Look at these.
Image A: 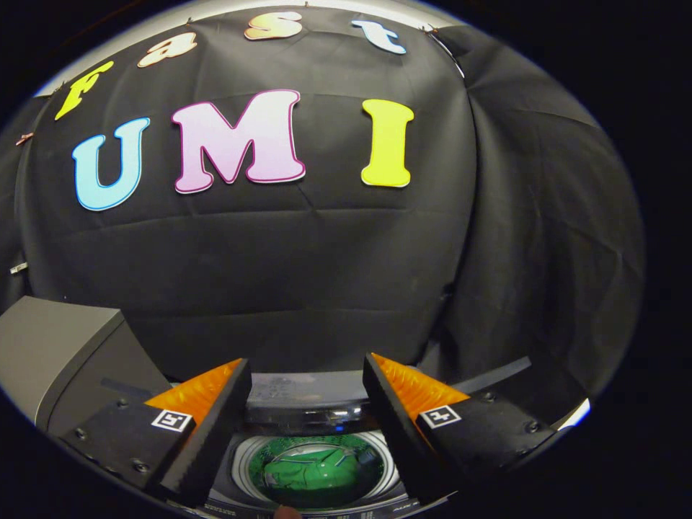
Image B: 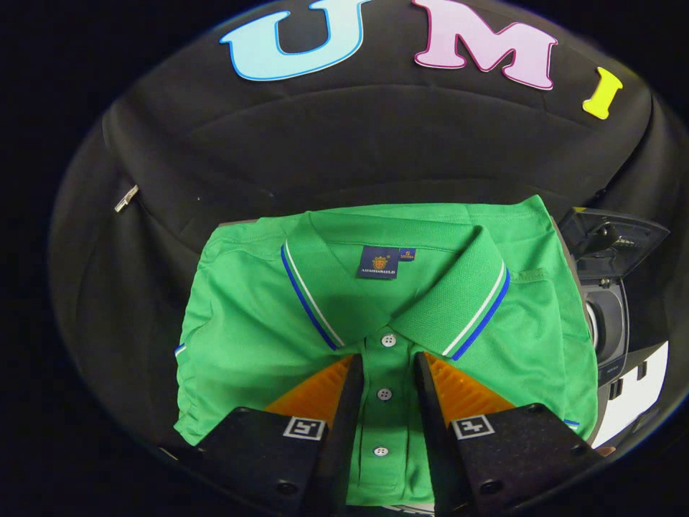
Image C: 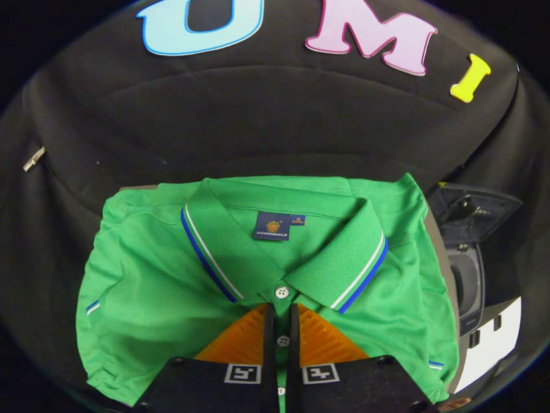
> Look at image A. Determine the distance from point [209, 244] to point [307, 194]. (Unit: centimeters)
About 31.4 centimeters apart.
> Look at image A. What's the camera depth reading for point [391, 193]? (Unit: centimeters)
About 65.3 centimeters.
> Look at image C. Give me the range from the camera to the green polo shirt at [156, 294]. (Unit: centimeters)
14.6 centimeters.
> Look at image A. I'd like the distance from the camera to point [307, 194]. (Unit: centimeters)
Looks like 59.3 centimeters.
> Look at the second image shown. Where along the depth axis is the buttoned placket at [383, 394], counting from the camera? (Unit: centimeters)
The depth is 12.6 centimeters.
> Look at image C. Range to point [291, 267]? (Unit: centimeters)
Close to 16.5 centimeters.
